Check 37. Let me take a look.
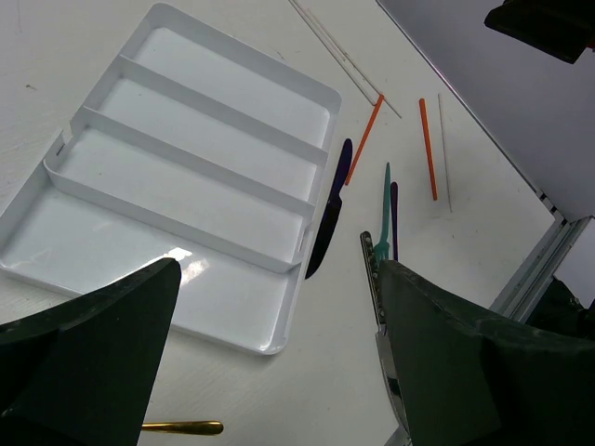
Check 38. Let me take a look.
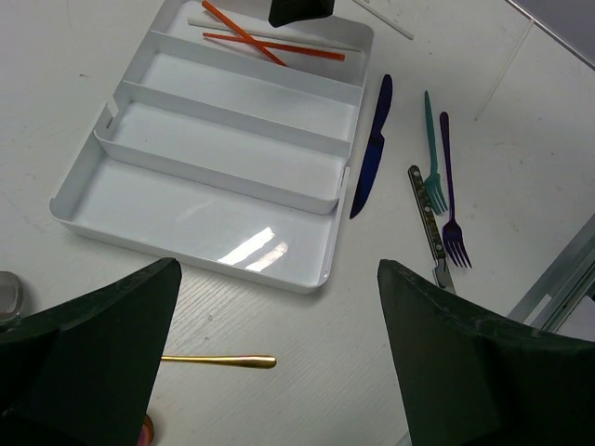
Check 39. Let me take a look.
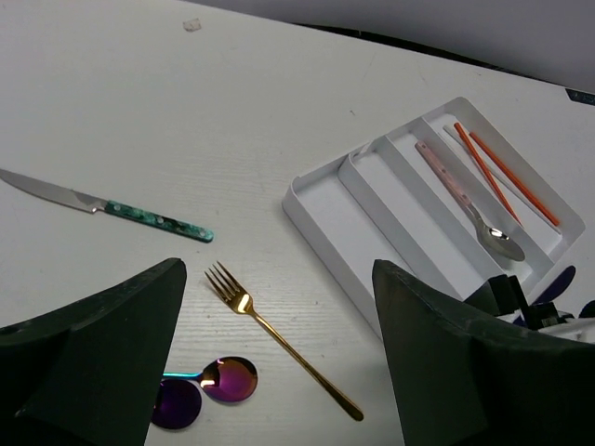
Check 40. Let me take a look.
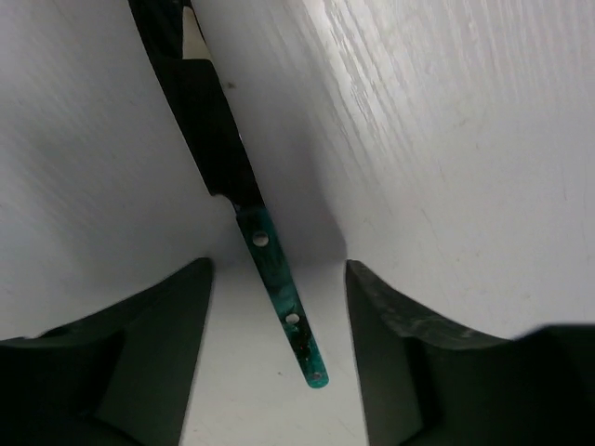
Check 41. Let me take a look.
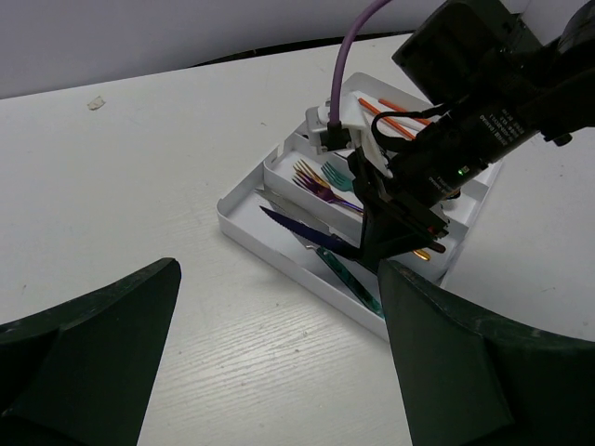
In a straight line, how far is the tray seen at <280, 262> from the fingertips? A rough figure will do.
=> approx 27 cm
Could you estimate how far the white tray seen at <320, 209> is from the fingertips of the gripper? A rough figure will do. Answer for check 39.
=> roughly 30 cm
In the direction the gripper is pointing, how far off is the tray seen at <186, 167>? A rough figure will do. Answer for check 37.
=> The tray seen at <186, 167> is 23 cm ahead.
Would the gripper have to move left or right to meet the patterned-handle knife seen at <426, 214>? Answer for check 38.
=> Pretty sure it's right.
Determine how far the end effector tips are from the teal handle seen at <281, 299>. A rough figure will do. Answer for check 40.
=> Looks like 2 cm.
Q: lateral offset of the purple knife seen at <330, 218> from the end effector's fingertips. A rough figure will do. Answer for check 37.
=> 5 cm right, roughly.
